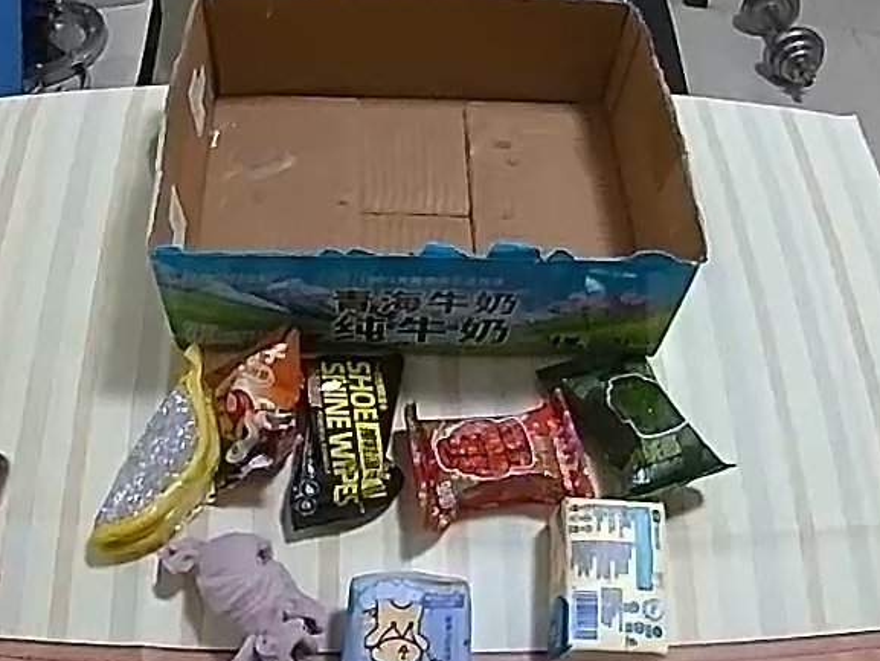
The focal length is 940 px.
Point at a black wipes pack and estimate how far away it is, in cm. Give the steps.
Position in the image: (351, 443)
Edges: (343, 353), (343, 530)
Apparent size = 530 - 353 = 177 px
Physical size: about 11.4 cm
Depth = focal length * physical size / apparent size = 940 * 11.4 / 177 = 60.5 cm
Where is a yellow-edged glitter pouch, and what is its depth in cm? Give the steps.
Position in the image: (150, 470)
Edges: (128, 449), (211, 489)
Apparent size = sqrt((211 - 128)^2 + (489 - 449)^2) = 92 px
Physical size: about 5.7 cm
Depth = focal length * physical size / apparent size = 940 * 5.7 / 92 = 58.2 cm
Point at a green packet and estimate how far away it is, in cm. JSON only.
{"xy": [633, 425], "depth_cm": 56.6}
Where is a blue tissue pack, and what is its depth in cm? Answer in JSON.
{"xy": [409, 657], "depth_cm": 51.2}
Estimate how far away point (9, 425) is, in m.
0.616
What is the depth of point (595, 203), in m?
0.687
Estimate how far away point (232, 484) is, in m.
0.592
